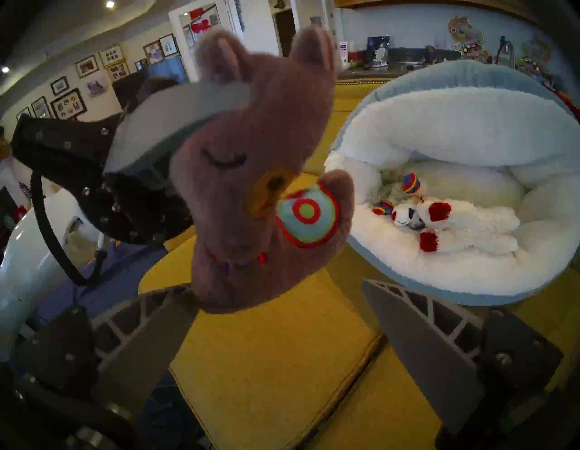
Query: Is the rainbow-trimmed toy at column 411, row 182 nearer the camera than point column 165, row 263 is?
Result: yes
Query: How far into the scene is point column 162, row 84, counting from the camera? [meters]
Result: approx. 0.130 meters
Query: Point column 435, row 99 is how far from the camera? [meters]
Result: approx. 0.278 meters
